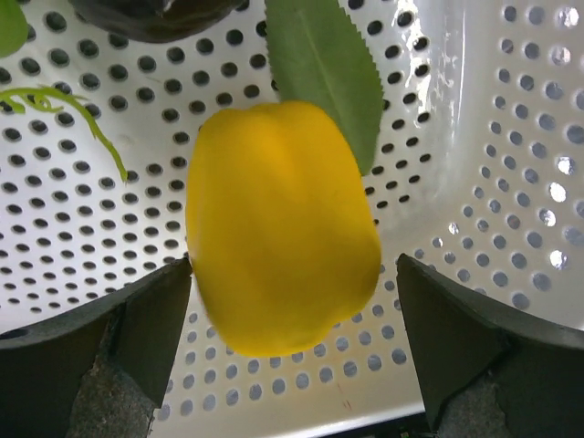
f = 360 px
the yellow pepper aperture needed = 6.7cm.
the yellow pepper or the green stem in front = The yellow pepper.
distance between the green leaf at (324, 64) and the yellow pepper at (278, 224) = 7.1cm.
